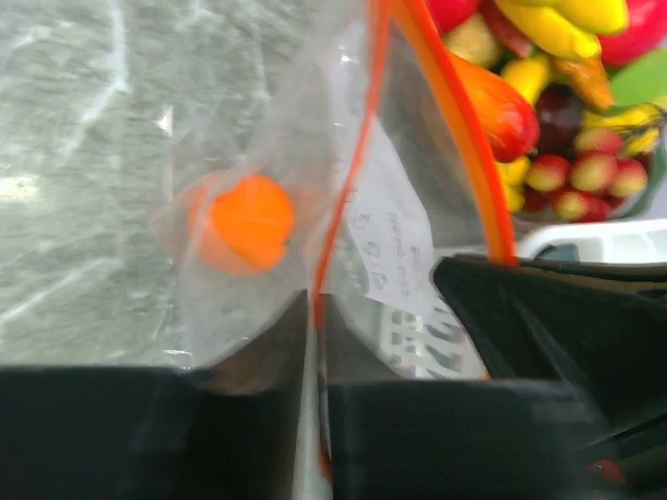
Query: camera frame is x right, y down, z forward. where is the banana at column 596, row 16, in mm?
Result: (199, -178, 303)
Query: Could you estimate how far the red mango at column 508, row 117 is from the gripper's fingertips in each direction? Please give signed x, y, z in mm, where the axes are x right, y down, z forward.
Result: (147, -126, 176)
